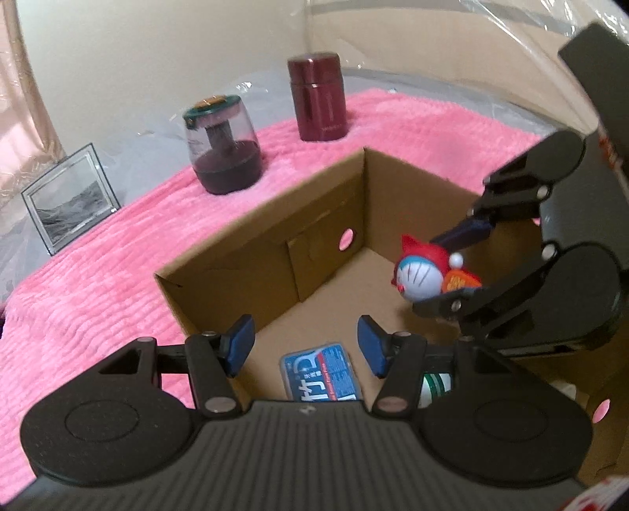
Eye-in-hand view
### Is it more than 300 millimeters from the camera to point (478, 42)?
Yes

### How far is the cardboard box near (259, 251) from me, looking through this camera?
226 millimeters from the camera.

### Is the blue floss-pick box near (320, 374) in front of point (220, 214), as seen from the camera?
Yes

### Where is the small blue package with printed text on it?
It is inside the open cardboard box.

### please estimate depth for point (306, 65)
497 millimeters.

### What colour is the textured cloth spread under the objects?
Pink

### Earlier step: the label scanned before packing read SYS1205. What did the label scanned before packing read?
SYS1205

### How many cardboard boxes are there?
There is one cardboard box.

